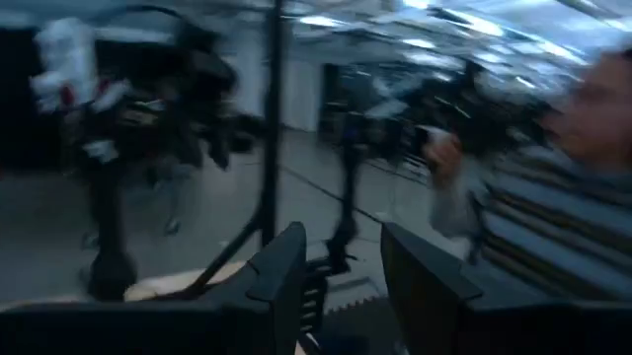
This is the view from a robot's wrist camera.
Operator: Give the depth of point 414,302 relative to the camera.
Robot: Approximately 80 mm.
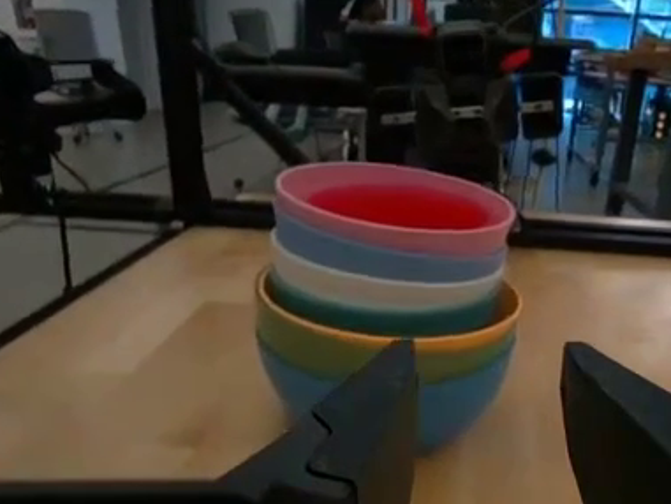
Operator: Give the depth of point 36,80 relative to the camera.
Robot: Approximately 835 mm.
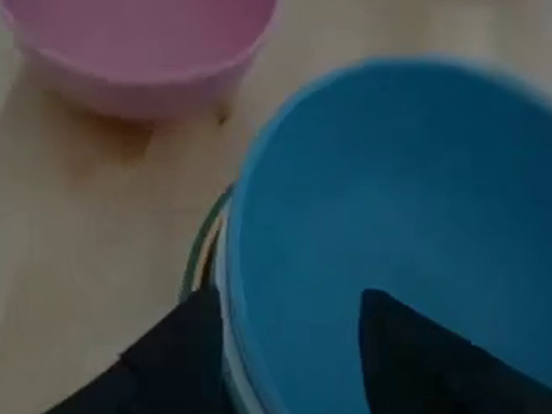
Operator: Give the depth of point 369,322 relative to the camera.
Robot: Approximately 95 mm.
